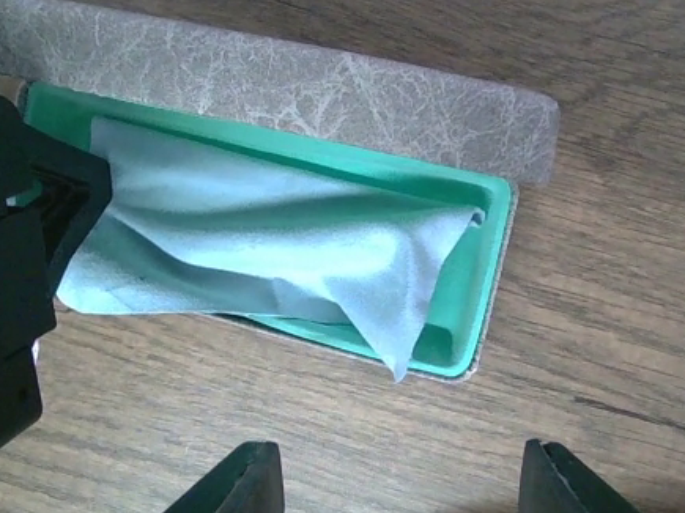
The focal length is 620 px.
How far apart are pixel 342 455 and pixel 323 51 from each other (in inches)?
5.42

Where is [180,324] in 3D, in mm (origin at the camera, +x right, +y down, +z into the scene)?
(-56, 24, 217)

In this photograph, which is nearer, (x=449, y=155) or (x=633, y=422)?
(x=449, y=155)

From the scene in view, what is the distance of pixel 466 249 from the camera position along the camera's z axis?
19.1cm

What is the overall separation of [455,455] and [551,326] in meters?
0.054

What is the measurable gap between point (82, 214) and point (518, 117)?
134mm

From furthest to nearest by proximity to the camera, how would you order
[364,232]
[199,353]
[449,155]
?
[199,353] → [364,232] → [449,155]

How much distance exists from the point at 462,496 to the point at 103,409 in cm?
13.0

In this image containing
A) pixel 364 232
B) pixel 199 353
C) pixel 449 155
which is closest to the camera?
pixel 449 155

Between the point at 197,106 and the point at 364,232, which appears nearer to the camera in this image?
the point at 197,106

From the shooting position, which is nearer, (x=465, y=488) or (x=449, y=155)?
(x=449, y=155)

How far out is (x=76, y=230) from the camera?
0.189 m

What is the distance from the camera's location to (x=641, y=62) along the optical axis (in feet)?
0.602

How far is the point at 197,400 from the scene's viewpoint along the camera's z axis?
218 millimetres

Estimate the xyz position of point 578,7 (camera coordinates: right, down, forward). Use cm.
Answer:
(7.4, -7.8, 18.6)

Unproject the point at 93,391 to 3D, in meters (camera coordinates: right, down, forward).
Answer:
(-0.088, 0.048, 0.225)

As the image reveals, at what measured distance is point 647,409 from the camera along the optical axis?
18.9 cm

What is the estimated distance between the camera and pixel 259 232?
0.633 feet

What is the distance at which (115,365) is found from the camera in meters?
0.223

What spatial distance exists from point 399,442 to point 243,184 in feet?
0.327

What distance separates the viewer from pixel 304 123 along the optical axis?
0.130 metres

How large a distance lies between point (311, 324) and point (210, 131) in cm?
7.0

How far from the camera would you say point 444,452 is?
20.3 centimetres
